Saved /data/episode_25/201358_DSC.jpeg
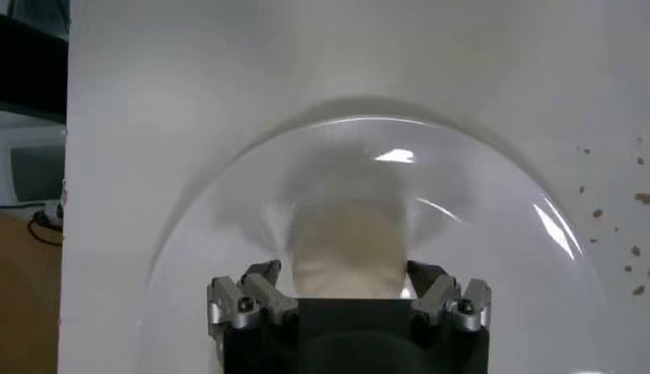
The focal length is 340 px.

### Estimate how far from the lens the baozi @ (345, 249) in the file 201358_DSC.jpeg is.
approx. 23.5 cm

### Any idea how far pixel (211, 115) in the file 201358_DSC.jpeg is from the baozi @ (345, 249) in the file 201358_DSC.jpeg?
approx. 14.3 cm

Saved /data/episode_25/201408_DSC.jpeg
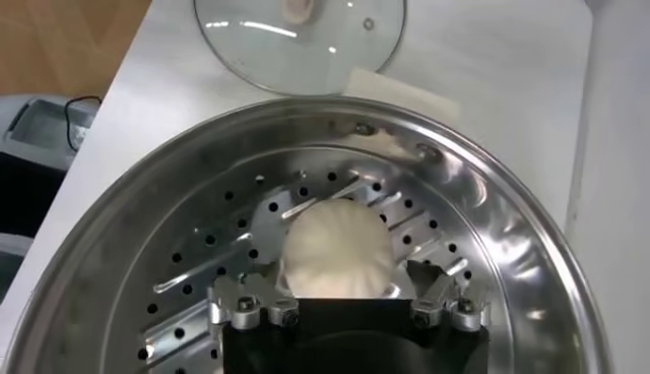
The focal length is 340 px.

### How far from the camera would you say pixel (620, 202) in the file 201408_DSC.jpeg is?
approx. 38.3 cm

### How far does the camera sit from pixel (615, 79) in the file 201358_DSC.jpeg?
approx. 26.7 cm

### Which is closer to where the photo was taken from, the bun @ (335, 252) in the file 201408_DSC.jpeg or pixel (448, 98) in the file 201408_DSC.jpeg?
the bun @ (335, 252) in the file 201408_DSC.jpeg

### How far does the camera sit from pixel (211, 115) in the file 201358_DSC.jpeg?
approx. 25.7 cm

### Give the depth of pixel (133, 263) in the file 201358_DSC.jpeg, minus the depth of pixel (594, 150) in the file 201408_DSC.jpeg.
-19.5 cm

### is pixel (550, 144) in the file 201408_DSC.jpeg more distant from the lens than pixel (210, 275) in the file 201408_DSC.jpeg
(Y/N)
Y

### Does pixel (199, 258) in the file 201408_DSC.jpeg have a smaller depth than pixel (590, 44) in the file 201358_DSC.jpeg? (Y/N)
Y

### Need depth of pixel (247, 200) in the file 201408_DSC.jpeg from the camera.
approx. 24.1 cm

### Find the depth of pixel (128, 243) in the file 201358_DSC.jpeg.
approx. 24.7 cm

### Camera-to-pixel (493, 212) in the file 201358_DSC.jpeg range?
approx. 23.7 cm

